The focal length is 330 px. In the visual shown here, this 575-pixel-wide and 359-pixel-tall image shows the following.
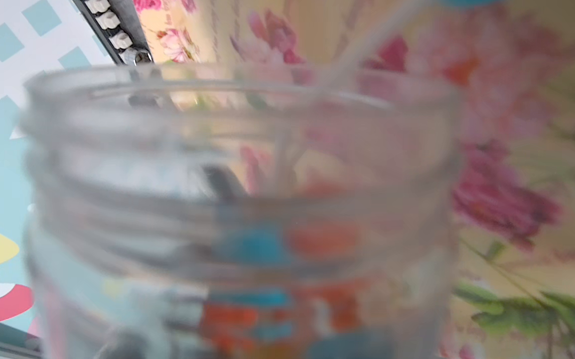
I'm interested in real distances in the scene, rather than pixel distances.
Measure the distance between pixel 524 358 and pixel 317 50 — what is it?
122 mm

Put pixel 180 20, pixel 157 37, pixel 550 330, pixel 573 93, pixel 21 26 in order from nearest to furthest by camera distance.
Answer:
pixel 573 93, pixel 550 330, pixel 180 20, pixel 157 37, pixel 21 26

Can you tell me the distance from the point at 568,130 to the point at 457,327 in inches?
4.18

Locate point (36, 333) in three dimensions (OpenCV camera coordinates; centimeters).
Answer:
(-46.3, 26.7, 55.4)

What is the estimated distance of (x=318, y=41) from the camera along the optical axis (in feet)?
0.325

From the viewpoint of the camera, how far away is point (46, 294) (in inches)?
4.63

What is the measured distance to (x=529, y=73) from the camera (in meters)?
0.069

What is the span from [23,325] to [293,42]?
26.89 inches

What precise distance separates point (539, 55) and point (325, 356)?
0.070 metres

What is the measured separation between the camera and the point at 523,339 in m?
0.129

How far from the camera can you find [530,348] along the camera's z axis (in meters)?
0.128

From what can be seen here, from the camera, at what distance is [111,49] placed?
26.1cm

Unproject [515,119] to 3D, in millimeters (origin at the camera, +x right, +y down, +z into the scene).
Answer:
(46, -12, 77)

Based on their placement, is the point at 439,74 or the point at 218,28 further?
the point at 218,28

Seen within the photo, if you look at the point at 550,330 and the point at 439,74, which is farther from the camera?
the point at 550,330

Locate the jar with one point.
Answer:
[240,240]

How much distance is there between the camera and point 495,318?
134 mm

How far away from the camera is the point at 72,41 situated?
370mm
